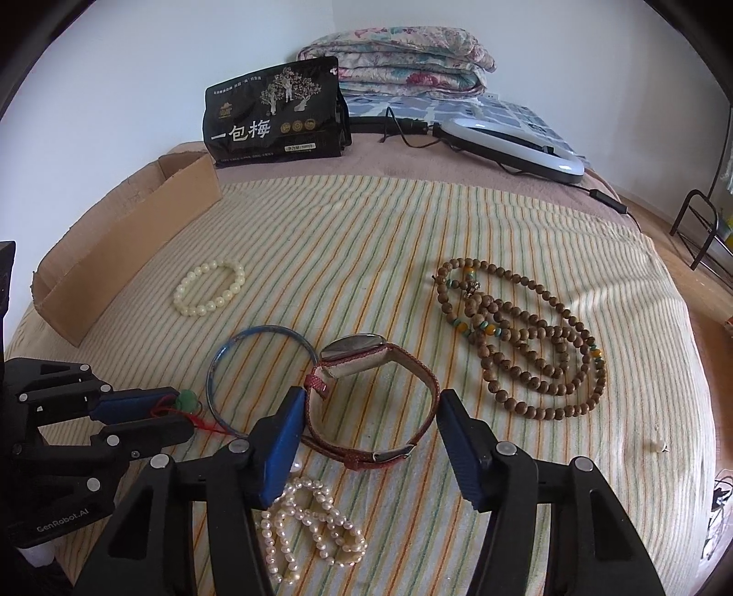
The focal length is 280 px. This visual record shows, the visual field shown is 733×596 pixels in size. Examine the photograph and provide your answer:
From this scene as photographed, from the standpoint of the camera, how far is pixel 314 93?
290mm

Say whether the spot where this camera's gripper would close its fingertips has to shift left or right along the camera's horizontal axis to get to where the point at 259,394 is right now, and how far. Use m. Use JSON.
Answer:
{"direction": "left", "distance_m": 0.060}

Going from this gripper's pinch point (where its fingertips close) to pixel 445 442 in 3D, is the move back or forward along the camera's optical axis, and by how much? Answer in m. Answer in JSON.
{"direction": "back", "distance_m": 0.028}

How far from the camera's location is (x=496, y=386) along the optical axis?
130mm

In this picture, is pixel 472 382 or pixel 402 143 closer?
pixel 472 382

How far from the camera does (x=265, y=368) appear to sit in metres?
0.152

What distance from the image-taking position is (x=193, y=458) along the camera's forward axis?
0.118m

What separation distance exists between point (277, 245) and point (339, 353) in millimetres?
134

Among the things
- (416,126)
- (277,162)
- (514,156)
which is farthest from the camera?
(416,126)

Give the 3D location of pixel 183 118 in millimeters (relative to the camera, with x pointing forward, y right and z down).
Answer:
(490, -500, -538)

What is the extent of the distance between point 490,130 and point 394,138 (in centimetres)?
20.9

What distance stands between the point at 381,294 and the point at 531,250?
13.2cm

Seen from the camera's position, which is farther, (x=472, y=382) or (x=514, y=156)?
(x=514, y=156)

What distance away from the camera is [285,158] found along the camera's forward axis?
1.171 feet

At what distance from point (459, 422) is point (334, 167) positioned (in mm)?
336

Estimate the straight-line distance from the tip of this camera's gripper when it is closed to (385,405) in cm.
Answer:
1.3

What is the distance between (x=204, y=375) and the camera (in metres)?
0.149

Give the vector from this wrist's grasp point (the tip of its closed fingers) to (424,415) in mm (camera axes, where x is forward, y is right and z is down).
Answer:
(3, 27, 12)

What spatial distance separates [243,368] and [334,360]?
0.210 ft

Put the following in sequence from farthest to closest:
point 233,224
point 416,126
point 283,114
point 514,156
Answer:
point 416,126 → point 283,114 → point 514,156 → point 233,224

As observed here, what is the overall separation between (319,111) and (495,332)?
0.354 meters

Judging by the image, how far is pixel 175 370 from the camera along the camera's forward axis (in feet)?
0.494

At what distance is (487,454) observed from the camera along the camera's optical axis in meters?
0.073

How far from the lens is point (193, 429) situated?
0.123 metres

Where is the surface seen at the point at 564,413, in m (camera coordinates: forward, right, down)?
(0.118, 0.104, 0.051)

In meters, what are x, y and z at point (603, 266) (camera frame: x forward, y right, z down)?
(0.190, 0.216, -0.048)

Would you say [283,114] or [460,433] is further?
[283,114]
